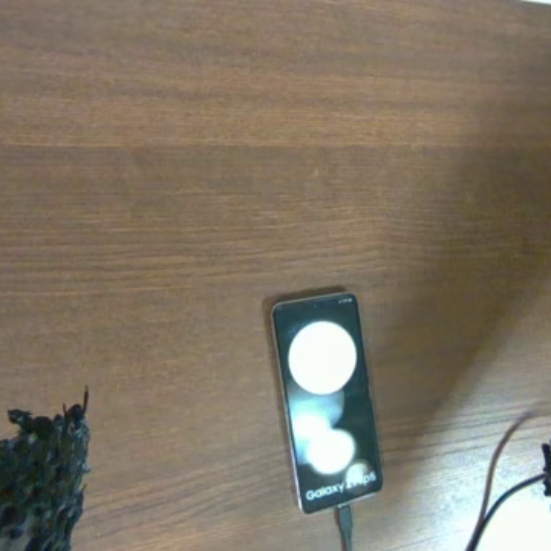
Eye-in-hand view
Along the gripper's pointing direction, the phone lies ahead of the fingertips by 0.248 m.
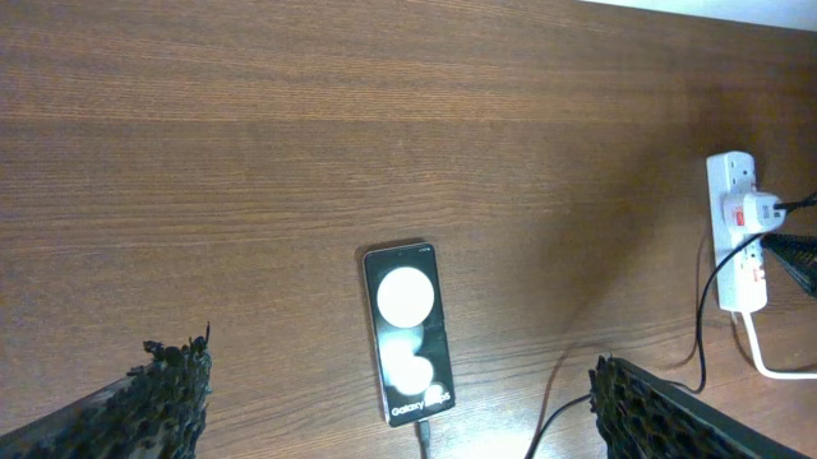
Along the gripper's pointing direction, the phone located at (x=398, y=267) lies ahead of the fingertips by 0.265 m.
